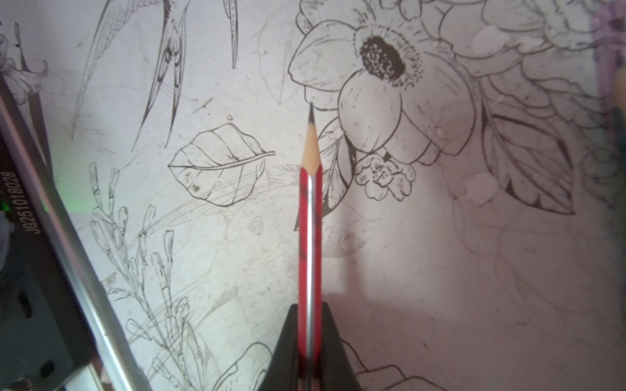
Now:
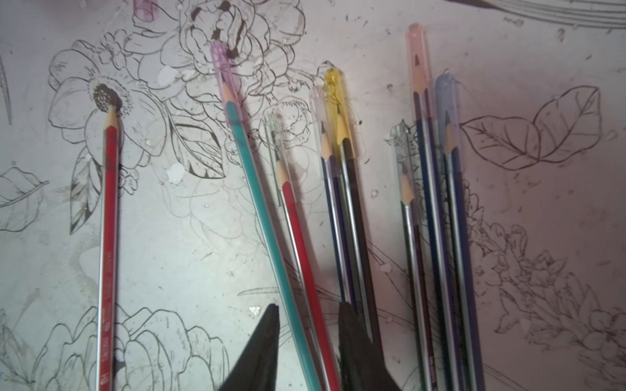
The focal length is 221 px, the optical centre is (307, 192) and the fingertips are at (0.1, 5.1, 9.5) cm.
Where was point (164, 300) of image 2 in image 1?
[429, 366]
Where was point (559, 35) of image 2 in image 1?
out of view
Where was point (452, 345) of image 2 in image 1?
out of view
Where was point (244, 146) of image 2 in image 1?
out of view
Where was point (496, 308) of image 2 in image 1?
out of view
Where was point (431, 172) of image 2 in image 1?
out of view
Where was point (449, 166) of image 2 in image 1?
out of view
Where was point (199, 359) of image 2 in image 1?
out of view
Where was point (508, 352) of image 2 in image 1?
out of view
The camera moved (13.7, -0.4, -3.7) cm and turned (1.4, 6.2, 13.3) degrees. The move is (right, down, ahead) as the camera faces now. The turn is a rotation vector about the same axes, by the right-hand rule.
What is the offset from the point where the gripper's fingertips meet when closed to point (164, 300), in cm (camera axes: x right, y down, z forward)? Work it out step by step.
Match in image 1: (429, 366)
Lens distortion: small
Without the rotation = (429, 366) rotated by (-1.4, -6.2, -13.3) degrees = (436, 335)
Shift in x = 436 - 164 = 272 px
Pixels from centre = 436 - 307 = 129 px
Depth = (focal length · move right - pixels from centre · move ahead) / shift = (221 · 13.7 - 129 · (-3.7)) / 272 = (3027.7 - (-477.3)) / 272 = 3505 / 272 = 12.9 cm
Right of the camera ≈ -8.4 cm
Down from the camera ≈ 5.9 cm
Offset = (right, down, depth) - fingertips = (-8.4, 5.9, 12.9) - (0.1, 5.1, 9.5) = (-8.5, 0.8, 3.4) cm
Between the fingers? no
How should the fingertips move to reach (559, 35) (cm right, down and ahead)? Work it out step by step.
Match in image 1: out of view, so can't triangulate
Estimated depth ≈ 11.1 cm
Right of the camera ≈ 12.8 cm
Down from the camera ≈ -7.4 cm
Offset = (right, down, depth) - fingertips = (12.8, -7.4, 11.1) - (0.1, 5.1, 9.5) = (12.7, -12.5, 1.6) cm
Between the fingers? no
